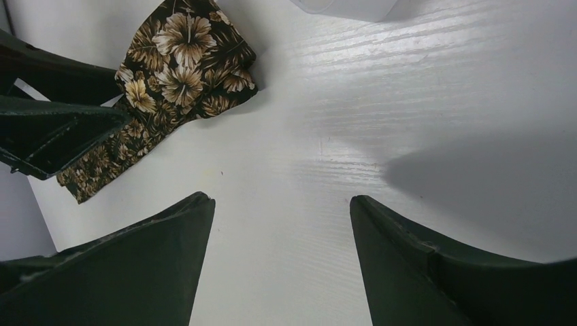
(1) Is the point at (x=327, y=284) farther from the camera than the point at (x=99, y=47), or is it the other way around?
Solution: the point at (x=99, y=47)
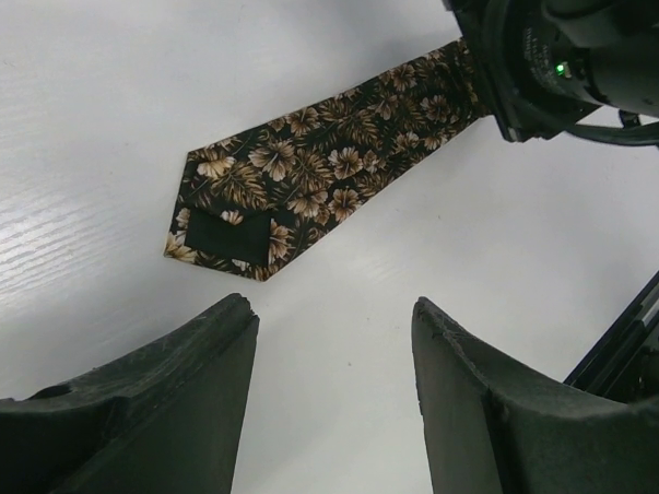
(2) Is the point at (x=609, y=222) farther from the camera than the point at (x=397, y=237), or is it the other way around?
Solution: the point at (x=609, y=222)
